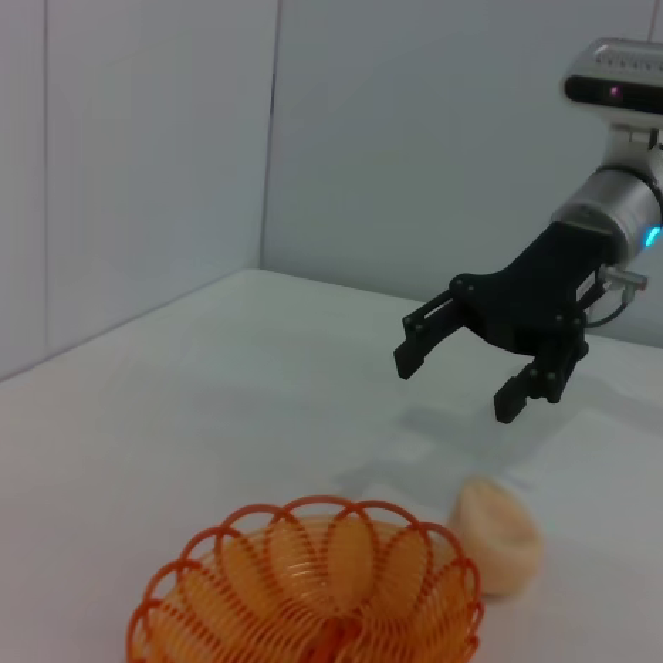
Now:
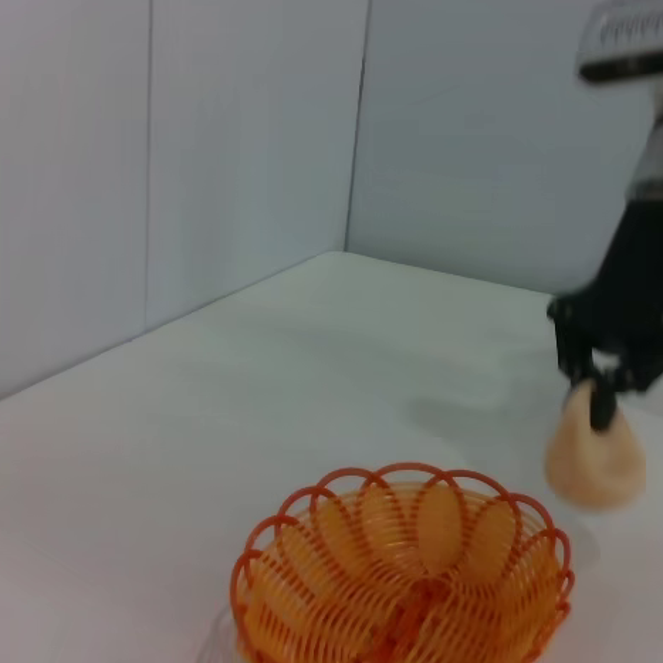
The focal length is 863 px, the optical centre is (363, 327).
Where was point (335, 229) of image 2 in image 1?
[250, 246]
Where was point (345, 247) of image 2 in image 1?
[261, 264]
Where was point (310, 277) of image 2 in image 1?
[224, 296]
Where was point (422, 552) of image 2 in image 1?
[333, 588]
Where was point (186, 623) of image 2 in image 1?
out of view
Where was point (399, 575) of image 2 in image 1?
[310, 614]
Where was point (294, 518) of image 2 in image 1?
[197, 562]
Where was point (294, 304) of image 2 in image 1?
[207, 325]
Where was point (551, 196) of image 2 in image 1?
[464, 212]
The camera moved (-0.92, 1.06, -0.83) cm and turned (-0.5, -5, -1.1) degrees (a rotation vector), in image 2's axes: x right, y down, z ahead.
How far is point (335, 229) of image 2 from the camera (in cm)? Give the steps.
In image 1: (250, 246)
Lens distortion: small
Corrected for the turn = (250, 246) rotated by (0.5, 5, 1.1) degrees = (327, 238)
Shift in y = 238 − 229 = 9 px, too small to triangulate
Estimated depth ≈ 99.0 cm
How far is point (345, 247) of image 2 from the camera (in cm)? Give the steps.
In image 1: (261, 264)
Lens distortion: small
Corrected for the turn = (261, 264) rotated by (0.5, 5, 1.1) degrees = (338, 256)
Shift in y = 256 − 247 = 9 px, too small to triangulate
Estimated depth ≈ 103.2 cm
